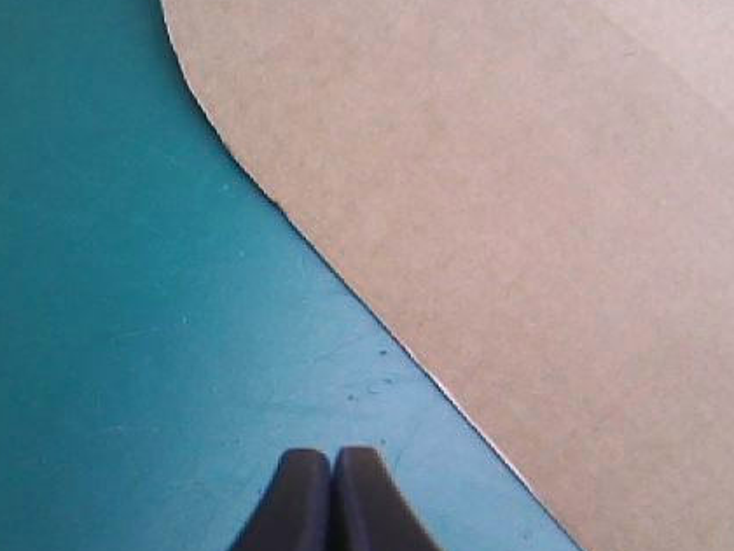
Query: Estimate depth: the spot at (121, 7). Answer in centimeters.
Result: 27.6
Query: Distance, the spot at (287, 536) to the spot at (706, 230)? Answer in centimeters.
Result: 18.9
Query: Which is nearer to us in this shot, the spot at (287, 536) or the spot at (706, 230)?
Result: spot at (287, 536)
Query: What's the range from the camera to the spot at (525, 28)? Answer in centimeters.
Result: 26.5
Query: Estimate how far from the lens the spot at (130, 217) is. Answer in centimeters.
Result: 25.2
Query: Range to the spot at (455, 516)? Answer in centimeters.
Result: 22.6
